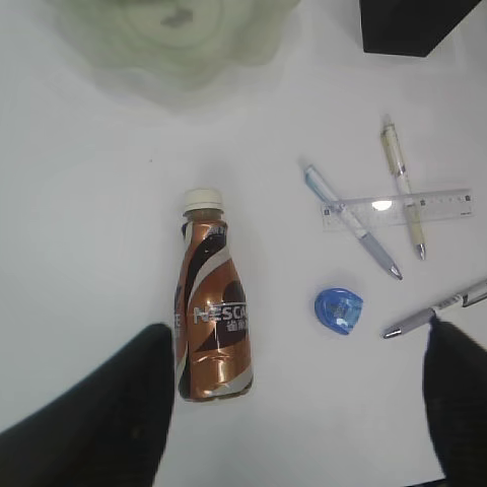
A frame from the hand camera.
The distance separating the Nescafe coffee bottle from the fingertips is 10.4 in.
